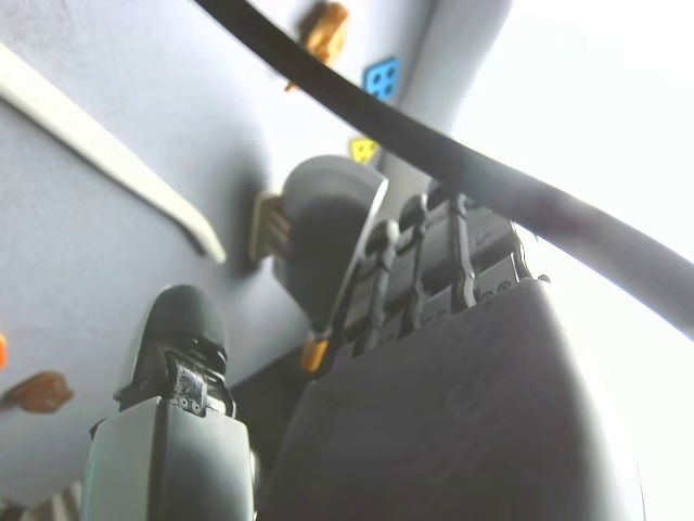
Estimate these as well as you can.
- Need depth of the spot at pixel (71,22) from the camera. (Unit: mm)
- 187 millimeters
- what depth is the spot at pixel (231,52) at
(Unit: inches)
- 10.2 inches
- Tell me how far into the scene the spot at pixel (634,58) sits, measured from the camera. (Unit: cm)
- 28.0 centimeters
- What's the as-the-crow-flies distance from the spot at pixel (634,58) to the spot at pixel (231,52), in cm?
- 32.0 centimeters
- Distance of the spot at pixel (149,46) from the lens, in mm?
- 221 millimeters
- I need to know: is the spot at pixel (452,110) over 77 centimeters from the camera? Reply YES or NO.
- NO
